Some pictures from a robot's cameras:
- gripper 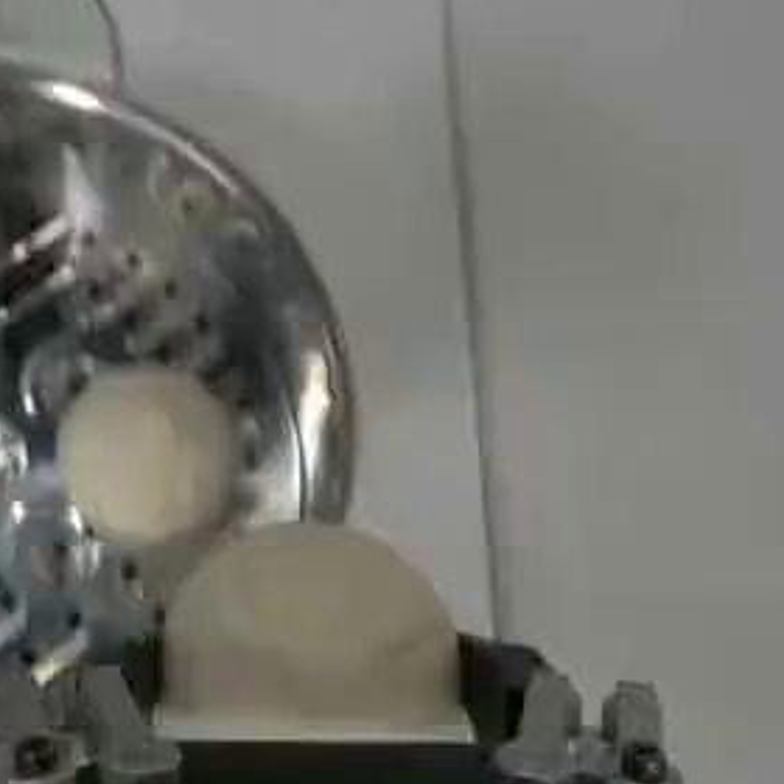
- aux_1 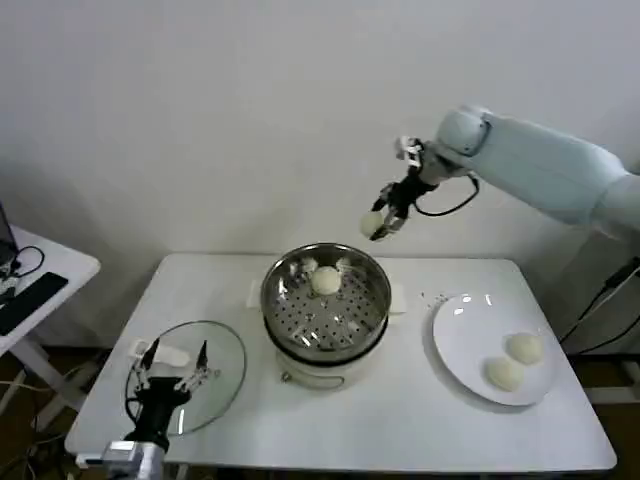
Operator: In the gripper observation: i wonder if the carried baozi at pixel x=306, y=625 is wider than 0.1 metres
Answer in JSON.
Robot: {"estimate": false}
